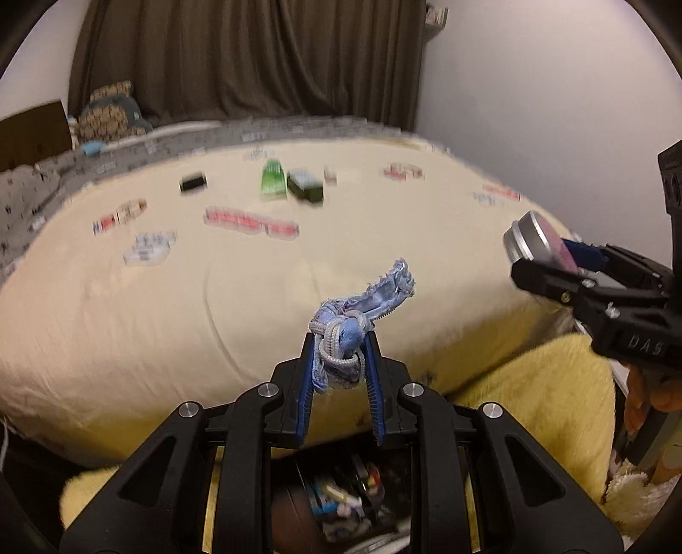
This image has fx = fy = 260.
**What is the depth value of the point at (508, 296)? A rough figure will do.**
0.29 metres

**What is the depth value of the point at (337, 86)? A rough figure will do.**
1.50 metres

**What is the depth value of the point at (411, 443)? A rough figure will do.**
0.06 metres

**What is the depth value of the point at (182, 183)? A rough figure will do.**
0.41 metres

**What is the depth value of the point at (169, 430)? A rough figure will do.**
0.05 metres

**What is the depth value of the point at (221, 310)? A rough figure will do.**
0.21 metres

